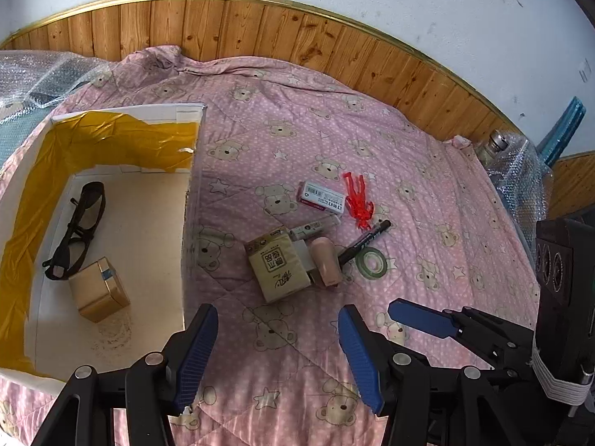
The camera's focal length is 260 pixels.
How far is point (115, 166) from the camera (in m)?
0.311
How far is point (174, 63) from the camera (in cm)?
47.5
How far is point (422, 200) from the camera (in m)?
0.465
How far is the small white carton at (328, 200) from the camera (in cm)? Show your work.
True size ≈ 7.5 cm
Edge pixels: (299, 189), (345, 207)
Size in pixels = √((345 − 299)² + (207 − 189)²) = 49 px
Distance = focal length × true size ÷ size in pixels = 260 × 7.5 ÷ 49 = 39.8 cm
